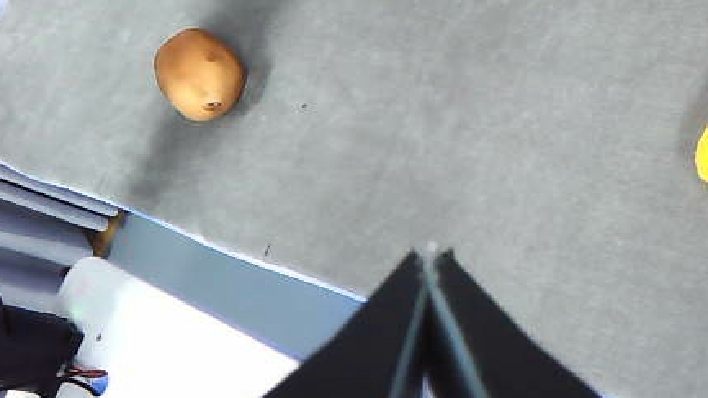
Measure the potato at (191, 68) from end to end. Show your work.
Real span ≈ 7.9 cm
Edge pixels: (165, 42), (230, 107)
Span in pixels = √((230 - 165)² + (107 - 42)²) = 92 px
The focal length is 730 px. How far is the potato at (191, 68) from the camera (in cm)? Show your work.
Depth = focal length × real span / span in pixels = 730 × 7.9 / 92 = 62.7 cm
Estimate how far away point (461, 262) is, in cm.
46.5
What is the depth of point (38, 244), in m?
1.652
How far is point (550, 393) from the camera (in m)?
0.083
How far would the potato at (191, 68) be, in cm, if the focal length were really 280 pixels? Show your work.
Depth = focal length × real span / span in pixels = 280 × 7.9 / 92 = 24.0 cm
